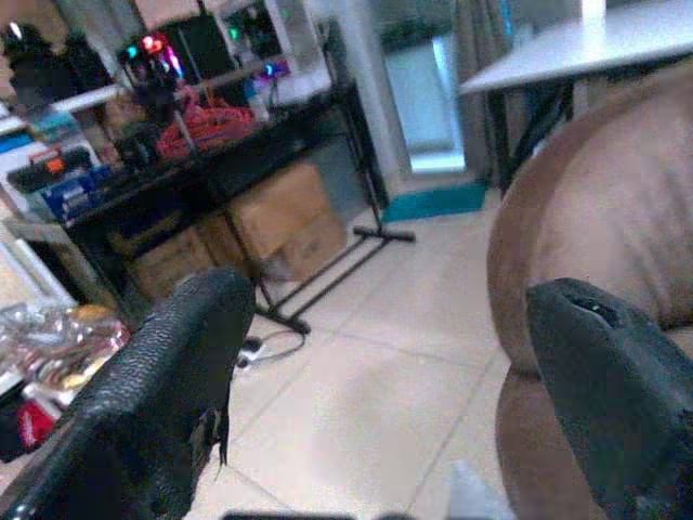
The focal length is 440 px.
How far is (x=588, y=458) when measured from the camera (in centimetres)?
7.9

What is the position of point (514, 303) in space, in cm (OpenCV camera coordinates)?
(23.0, 6.5, 62.8)

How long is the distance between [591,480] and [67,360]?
1541 millimetres

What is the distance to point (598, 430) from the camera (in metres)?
0.07

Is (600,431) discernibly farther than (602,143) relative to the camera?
No

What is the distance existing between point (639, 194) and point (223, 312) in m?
0.71

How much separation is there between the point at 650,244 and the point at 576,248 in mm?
122

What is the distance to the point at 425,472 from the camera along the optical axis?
1.01m

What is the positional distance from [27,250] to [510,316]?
62.02 inches

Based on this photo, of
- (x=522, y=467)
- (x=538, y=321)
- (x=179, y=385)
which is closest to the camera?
(x=179, y=385)

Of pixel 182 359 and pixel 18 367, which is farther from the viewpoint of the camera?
pixel 18 367

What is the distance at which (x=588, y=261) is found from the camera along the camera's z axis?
2.039 feet

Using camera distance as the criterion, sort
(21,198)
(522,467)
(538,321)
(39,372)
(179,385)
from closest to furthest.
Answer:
(179,385) < (538,321) < (522,467) < (39,372) < (21,198)

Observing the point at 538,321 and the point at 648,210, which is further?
the point at 648,210

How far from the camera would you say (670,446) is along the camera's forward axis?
2.47 inches

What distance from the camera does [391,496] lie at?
38.68 inches

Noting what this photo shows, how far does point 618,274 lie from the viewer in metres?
0.64

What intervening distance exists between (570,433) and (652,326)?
0.03 meters

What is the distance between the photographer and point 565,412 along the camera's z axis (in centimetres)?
8.6

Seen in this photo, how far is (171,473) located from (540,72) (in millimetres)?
1037

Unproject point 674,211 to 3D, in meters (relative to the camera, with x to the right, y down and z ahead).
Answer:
(0.463, -0.067, 0.635)

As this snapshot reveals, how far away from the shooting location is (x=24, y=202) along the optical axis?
63.35 inches

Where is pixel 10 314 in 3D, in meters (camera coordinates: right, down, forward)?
(-1.098, 0.180, 1.398)
